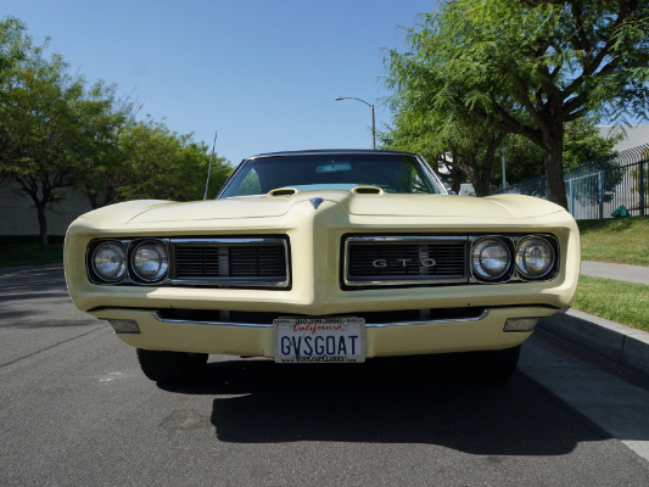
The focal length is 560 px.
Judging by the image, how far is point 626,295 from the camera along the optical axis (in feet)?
19.2

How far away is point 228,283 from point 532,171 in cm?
4421

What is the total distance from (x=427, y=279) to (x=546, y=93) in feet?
44.6

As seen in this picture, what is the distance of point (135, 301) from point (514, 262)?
1.85 metres

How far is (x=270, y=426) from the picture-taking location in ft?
9.34

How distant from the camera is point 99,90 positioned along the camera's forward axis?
2720cm

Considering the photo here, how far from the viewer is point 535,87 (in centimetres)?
1396

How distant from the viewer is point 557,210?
9.40ft

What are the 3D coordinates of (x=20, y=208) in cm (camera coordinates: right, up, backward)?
(-1692, 193, -3113)

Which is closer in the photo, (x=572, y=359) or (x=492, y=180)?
(x=572, y=359)

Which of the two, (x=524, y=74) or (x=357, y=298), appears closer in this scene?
(x=357, y=298)

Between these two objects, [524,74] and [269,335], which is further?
[524,74]

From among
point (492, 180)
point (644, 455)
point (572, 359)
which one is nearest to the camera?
point (644, 455)

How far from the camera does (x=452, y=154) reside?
98.6ft

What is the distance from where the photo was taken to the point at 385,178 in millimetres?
4199

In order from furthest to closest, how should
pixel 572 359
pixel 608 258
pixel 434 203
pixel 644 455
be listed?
pixel 608 258 → pixel 572 359 → pixel 434 203 → pixel 644 455

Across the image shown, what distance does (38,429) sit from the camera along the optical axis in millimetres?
2918

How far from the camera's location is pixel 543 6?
12604 millimetres

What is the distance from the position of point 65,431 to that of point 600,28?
1446 cm

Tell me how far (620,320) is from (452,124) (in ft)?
33.0

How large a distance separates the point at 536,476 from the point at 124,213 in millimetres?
2315

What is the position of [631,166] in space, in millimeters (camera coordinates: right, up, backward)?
(8259, 2081, -15053)

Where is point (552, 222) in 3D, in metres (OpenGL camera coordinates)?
(1.11, 0.10, -2.72)
